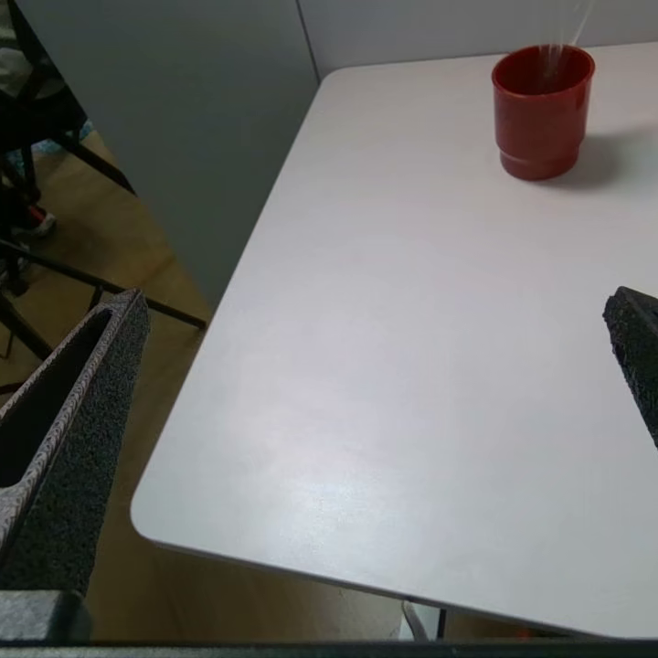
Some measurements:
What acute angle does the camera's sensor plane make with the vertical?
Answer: 51 deg
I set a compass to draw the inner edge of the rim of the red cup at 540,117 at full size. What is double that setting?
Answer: 7.3 cm
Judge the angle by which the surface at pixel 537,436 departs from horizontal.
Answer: 0 deg
